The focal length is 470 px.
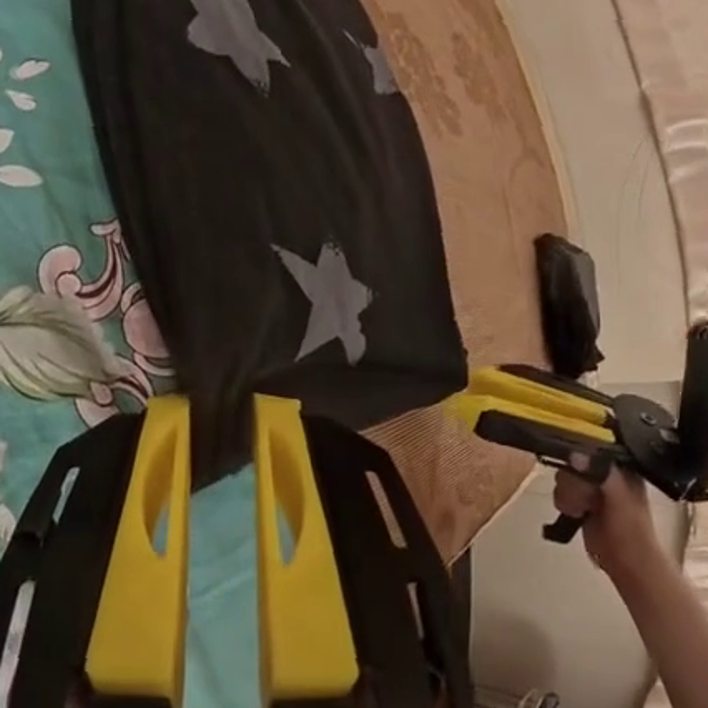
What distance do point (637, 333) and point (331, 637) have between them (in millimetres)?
1064

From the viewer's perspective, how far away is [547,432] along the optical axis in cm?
26.6

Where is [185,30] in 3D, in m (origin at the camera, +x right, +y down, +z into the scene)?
(-0.068, -0.153, 0.182)

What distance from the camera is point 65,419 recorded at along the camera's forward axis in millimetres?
132

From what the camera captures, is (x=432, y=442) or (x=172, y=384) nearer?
(x=172, y=384)

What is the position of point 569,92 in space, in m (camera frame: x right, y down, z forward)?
(0.486, -0.557, 0.905)

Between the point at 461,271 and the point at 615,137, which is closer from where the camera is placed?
the point at 461,271

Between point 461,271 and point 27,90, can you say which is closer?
point 27,90

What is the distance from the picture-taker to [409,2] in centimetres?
45.0

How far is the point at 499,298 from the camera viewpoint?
0.506 meters

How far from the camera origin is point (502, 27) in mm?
797

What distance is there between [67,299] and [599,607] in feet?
5.129

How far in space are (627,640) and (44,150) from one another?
167.2 centimetres

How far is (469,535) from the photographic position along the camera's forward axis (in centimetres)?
38.8

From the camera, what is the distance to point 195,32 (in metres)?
0.186

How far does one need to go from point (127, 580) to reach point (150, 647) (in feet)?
0.043

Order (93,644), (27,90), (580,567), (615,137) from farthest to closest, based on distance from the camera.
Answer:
(580,567), (615,137), (27,90), (93,644)

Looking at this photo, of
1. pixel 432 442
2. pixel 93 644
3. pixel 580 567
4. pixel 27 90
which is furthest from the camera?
pixel 580 567

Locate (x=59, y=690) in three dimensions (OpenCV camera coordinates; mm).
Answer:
(-39, 47, 45)

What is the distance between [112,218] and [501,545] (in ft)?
4.829

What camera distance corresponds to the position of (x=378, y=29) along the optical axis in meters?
0.373

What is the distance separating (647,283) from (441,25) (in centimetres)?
67.5

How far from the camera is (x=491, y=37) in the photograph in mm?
697
